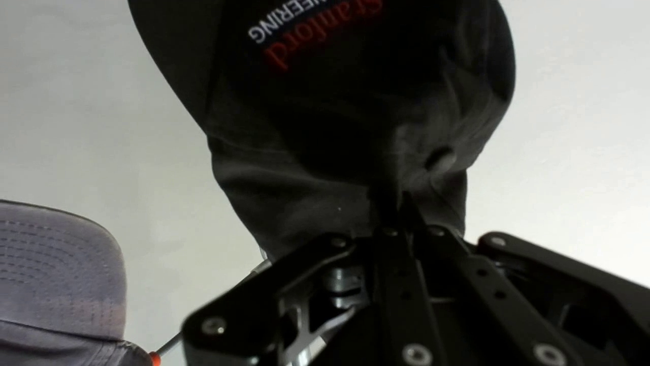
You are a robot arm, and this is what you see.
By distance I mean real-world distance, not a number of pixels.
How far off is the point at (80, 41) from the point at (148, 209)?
30.0 centimeters
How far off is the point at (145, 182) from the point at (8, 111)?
27.0 centimeters
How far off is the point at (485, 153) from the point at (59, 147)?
71.4 centimeters
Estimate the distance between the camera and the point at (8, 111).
64.5 centimeters
